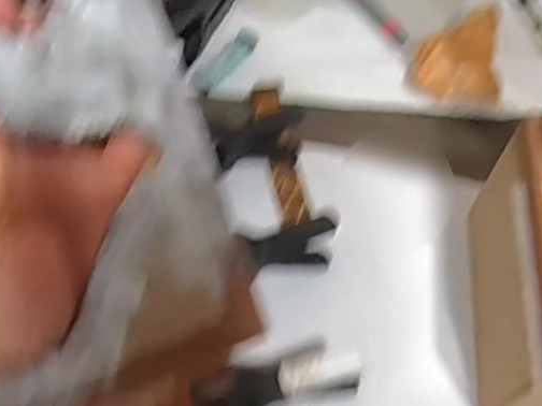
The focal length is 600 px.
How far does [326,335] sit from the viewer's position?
42.9 cm

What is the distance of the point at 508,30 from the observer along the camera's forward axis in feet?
2.061

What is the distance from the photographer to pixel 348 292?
448 millimetres

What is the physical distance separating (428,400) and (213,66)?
34.8 centimetres

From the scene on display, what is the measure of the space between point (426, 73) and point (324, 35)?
0.406 ft

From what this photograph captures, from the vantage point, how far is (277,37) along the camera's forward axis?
0.599m

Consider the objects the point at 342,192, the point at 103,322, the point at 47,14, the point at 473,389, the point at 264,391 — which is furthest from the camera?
the point at 342,192

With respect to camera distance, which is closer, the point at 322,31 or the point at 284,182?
the point at 284,182

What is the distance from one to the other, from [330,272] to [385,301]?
0.150 ft

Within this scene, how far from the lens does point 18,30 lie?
0.219m

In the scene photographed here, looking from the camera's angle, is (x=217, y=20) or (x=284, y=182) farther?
(x=217, y=20)

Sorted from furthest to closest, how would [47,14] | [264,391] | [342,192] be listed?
[342,192] > [264,391] > [47,14]

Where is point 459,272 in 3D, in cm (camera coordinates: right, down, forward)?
(14.5, 5.3, 46.1)

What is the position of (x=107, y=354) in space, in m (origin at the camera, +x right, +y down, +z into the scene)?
(-0.055, 0.051, 0.199)

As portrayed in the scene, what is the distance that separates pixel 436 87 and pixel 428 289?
0.191 meters

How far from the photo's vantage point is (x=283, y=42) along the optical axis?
1.962ft

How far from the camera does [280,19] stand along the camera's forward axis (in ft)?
1.995

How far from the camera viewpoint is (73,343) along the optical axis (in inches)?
7.60

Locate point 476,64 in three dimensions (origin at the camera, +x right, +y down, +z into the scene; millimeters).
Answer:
(181, -122, 530)

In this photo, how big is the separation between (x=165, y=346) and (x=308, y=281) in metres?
0.243

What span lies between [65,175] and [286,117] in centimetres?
26.2

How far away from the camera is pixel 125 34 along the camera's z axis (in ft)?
0.805

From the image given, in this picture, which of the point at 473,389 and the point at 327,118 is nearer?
the point at 473,389
